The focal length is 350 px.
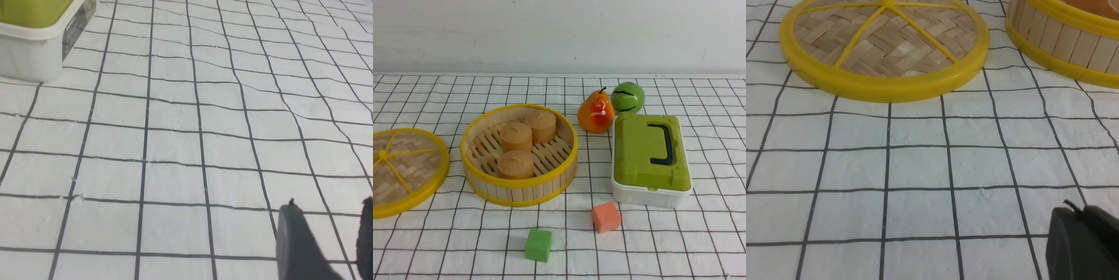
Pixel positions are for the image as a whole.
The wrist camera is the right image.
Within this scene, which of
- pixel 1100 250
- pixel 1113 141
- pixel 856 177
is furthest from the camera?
pixel 1113 141

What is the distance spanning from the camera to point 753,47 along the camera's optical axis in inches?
14.27

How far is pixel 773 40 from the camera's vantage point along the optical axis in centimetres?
37.4

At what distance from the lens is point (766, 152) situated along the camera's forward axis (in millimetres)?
265

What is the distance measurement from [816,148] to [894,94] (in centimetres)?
8.2

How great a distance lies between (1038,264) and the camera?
21.7 cm

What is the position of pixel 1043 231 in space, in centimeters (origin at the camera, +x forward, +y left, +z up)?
(23.4, -7.5, -6.2)

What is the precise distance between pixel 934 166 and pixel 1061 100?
0.152m

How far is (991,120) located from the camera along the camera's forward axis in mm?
309

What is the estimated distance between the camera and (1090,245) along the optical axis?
91 mm

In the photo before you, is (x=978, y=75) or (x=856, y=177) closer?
(x=856, y=177)

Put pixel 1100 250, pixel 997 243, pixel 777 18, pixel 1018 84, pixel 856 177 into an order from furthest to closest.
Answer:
pixel 777 18 > pixel 1018 84 > pixel 856 177 > pixel 997 243 > pixel 1100 250

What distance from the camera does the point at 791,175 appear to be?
25.2 cm

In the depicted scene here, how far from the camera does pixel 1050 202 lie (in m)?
0.252

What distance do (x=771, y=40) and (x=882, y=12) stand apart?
12.1cm

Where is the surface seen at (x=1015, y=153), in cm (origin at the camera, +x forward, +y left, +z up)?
(28.3, -6.8, -1.1)

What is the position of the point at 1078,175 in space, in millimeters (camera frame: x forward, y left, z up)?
(272, -114, -27)

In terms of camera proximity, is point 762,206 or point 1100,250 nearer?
point 1100,250

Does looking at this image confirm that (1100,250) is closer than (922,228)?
Yes

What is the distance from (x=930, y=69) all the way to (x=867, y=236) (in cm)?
16.8

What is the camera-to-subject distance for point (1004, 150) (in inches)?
11.19

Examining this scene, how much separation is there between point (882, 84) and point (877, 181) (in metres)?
0.096

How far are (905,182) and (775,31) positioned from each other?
248 mm
